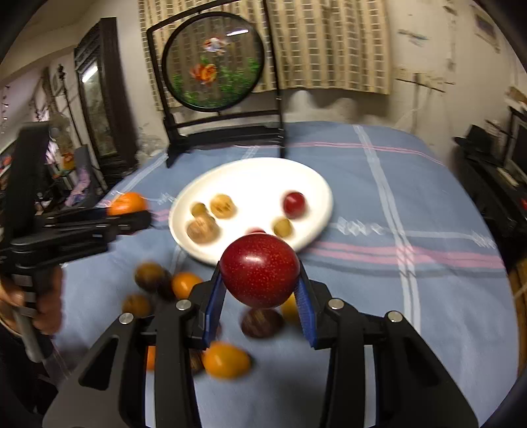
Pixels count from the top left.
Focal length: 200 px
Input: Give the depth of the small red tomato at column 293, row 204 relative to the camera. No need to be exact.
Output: That's 11 inches.
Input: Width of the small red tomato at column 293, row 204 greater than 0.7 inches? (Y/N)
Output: Y
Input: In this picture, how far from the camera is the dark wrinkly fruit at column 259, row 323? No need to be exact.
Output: Its depth is about 7 inches.
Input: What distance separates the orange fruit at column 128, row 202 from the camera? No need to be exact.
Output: 6 inches or so.
